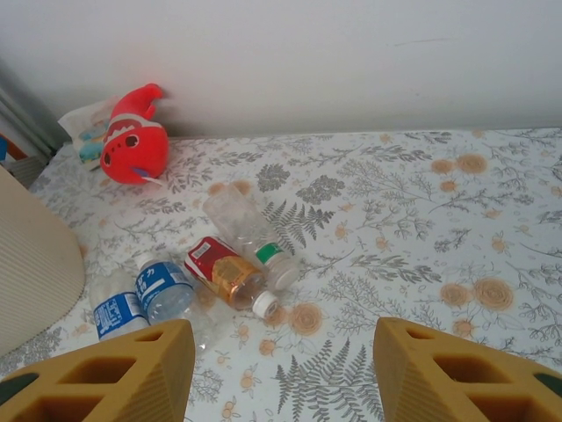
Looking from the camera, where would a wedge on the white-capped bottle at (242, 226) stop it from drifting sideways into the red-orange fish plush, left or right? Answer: left
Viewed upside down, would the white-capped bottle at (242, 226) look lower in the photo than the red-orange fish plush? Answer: no
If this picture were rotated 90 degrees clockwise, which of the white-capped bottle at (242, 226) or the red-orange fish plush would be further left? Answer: the white-capped bottle
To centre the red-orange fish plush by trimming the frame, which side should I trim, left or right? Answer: right
